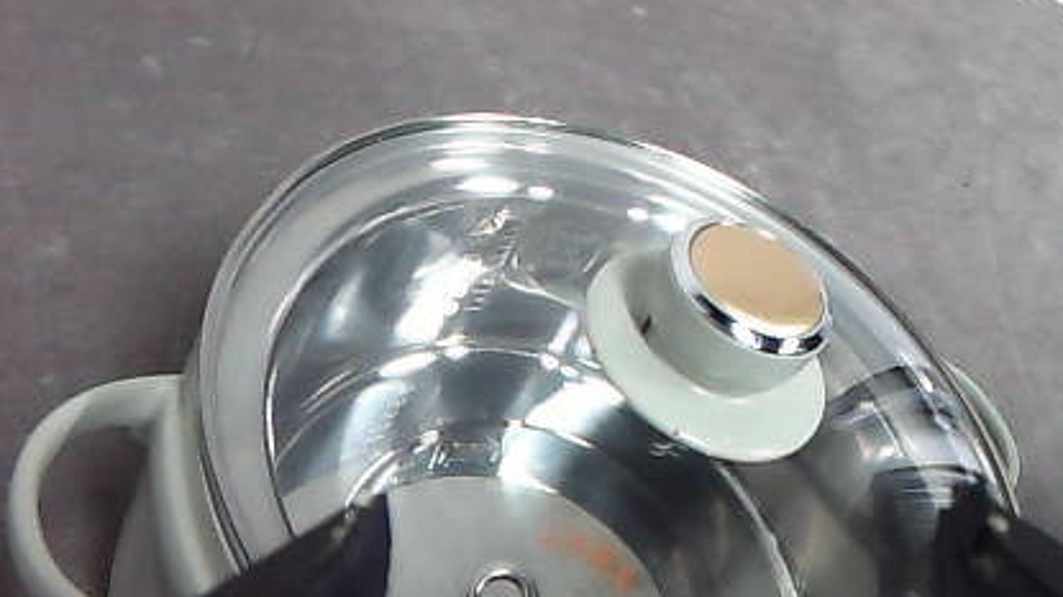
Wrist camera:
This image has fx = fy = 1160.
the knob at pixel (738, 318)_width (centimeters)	6.0
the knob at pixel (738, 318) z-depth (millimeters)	279
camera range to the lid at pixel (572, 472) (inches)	16.2
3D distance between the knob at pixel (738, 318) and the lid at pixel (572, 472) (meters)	0.152
